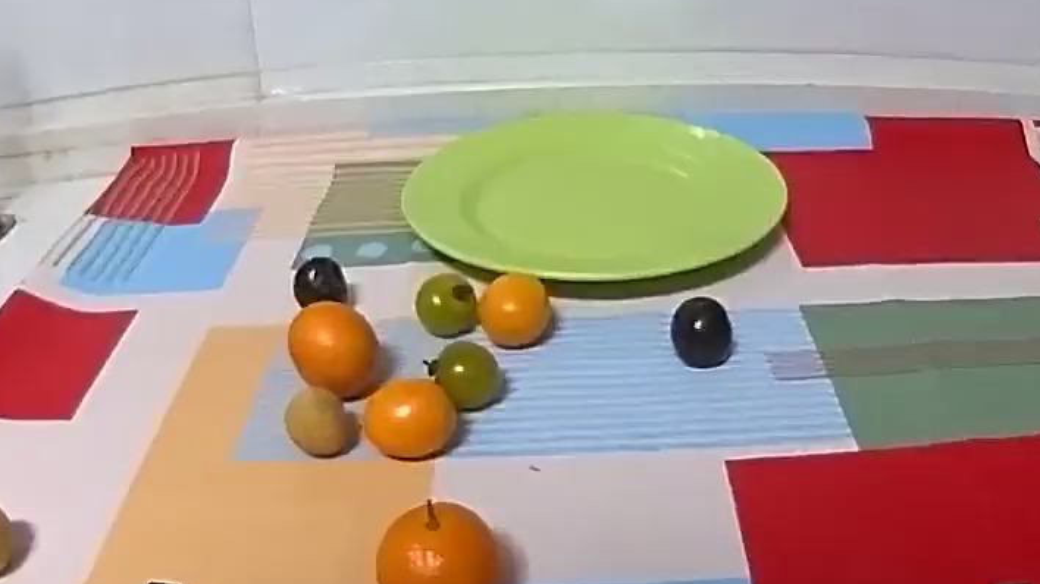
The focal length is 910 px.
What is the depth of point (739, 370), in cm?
39.4
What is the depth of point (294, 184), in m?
0.568
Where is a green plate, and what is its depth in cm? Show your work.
Position in the image: (563, 194)
Edges: (403, 197), (786, 197)
Apparent size = 786 − 403 = 383 px
Actual size ≈ 21.8 cm
Distance = focal length × actual size ÷ apparent size = 910 × 21.8 ÷ 383 = 51.8 cm
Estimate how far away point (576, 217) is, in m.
0.512
